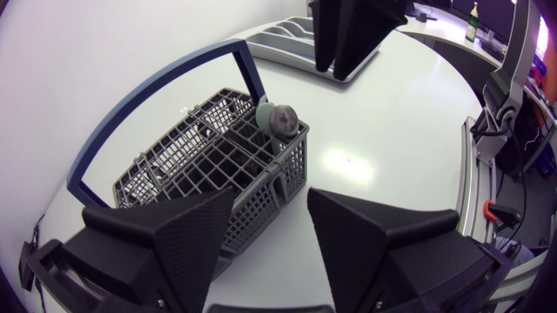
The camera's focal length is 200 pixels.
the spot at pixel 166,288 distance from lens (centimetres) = 3.7
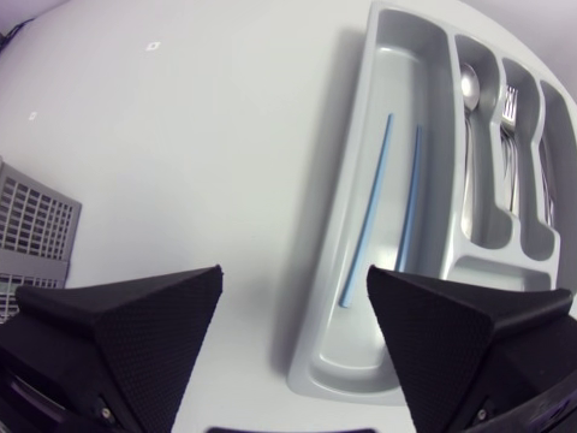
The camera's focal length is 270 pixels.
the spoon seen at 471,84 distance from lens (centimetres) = 22.2
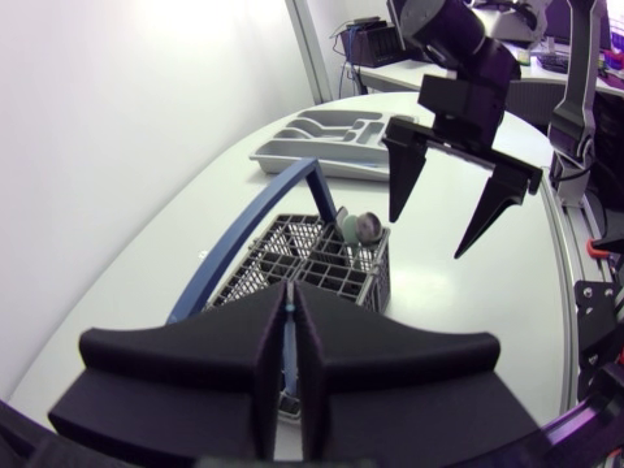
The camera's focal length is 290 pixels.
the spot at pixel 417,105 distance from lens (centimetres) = 82.1
